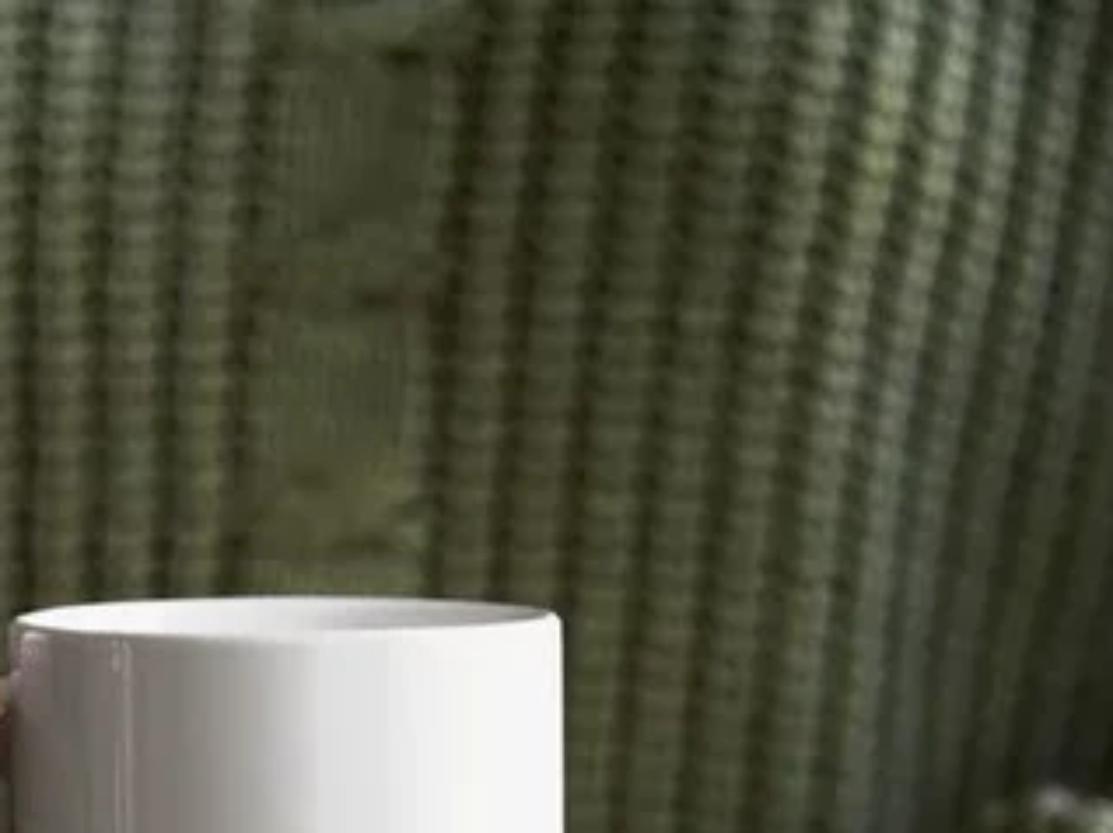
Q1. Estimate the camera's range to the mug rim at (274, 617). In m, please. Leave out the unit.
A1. 0.678

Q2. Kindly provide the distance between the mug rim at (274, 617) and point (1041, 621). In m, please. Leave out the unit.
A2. 0.220

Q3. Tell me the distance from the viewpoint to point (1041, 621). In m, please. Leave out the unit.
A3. 0.842

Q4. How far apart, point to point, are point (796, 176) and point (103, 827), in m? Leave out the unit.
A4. 0.231

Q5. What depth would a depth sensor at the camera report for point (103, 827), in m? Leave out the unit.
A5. 0.640

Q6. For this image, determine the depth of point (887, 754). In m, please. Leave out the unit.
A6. 0.832

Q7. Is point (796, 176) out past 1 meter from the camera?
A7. no

